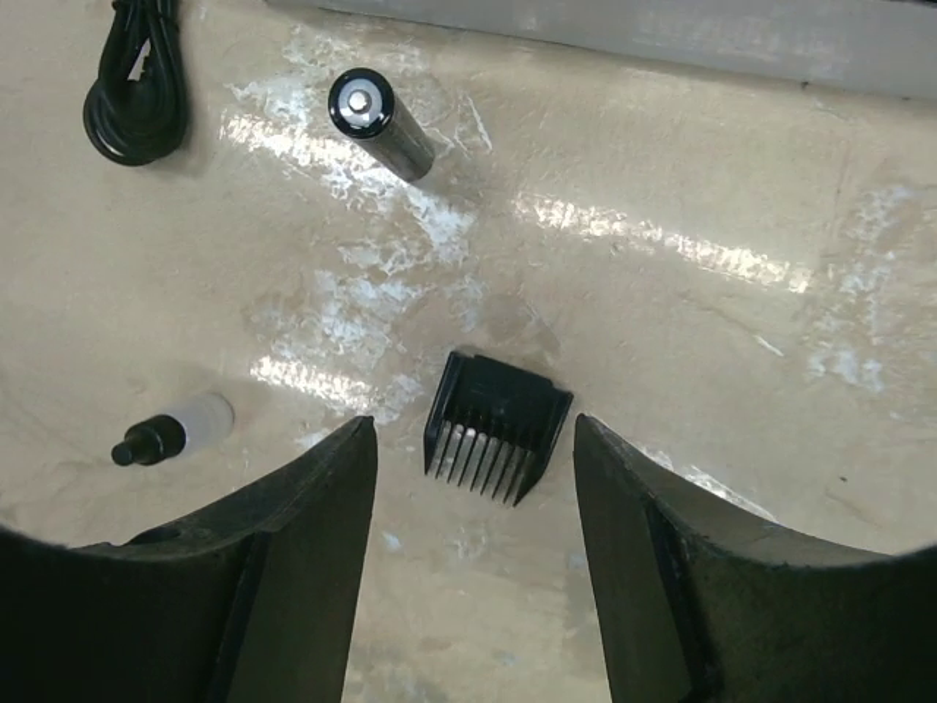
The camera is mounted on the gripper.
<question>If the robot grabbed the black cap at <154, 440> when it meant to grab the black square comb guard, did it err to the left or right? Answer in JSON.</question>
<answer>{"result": "left"}</answer>
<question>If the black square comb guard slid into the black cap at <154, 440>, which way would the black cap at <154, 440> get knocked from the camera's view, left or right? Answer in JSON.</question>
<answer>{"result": "left"}</answer>
